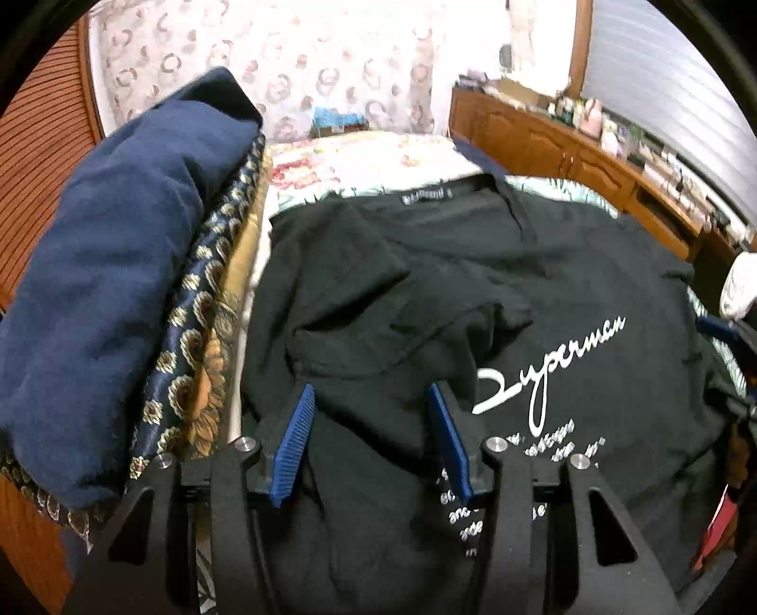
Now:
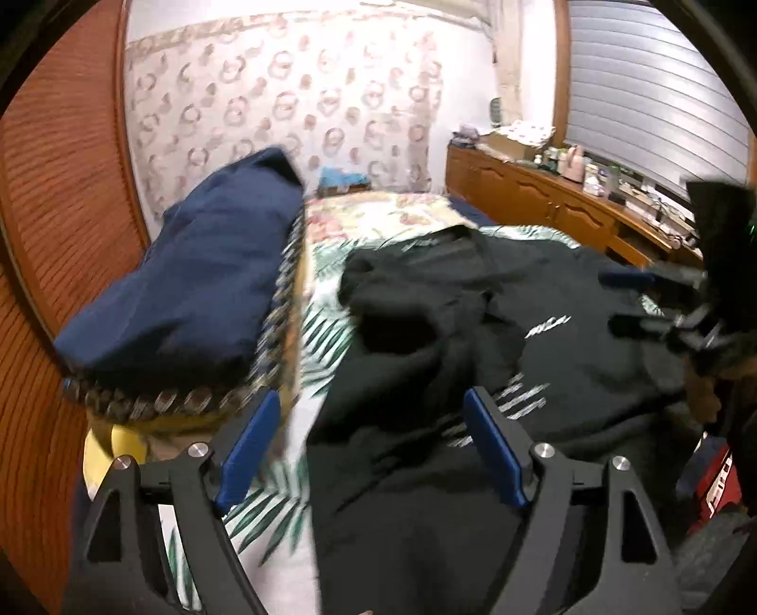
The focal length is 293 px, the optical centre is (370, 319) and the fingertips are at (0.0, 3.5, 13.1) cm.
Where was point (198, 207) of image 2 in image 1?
[82, 176]
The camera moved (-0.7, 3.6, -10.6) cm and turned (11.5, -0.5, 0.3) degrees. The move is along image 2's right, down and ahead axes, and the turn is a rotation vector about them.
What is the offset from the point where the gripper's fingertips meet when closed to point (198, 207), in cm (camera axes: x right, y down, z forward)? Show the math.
In image 1: (82, 176)
Lens distortion: too large to triangulate
Depth ≈ 20.2 cm
Right of the camera ≈ -14.5 cm
Down from the camera ≈ -9.4 cm
Offset = (right, down, depth) − fingertips = (-14.5, -9.4, 20.2) − (0.0, 3.5, 13.1) = (-14.5, -12.9, 7.1) cm
Between the fingers? no
